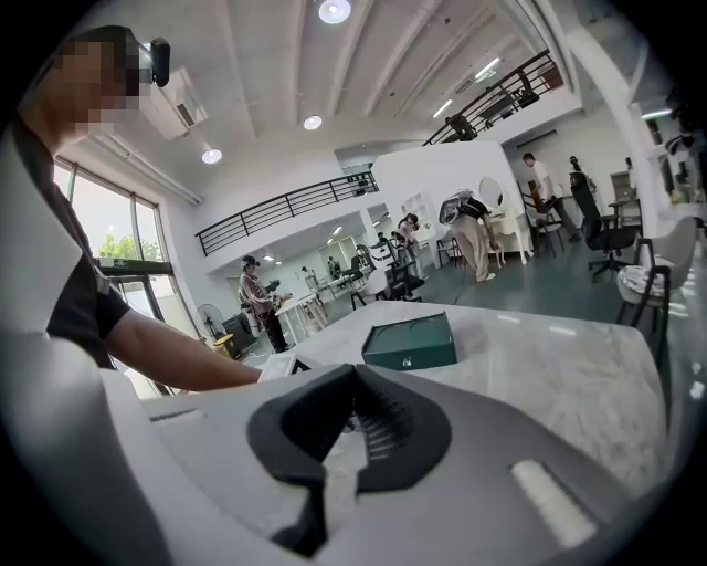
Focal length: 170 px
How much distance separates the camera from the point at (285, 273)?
Close to 7917 mm.
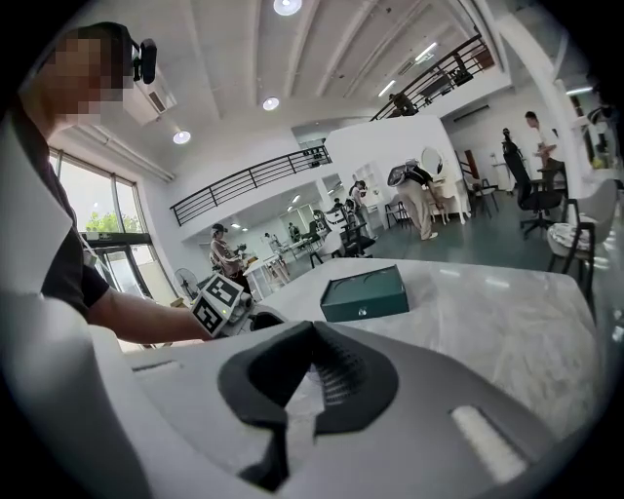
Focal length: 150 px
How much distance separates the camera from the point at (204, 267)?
Close to 5027 mm.
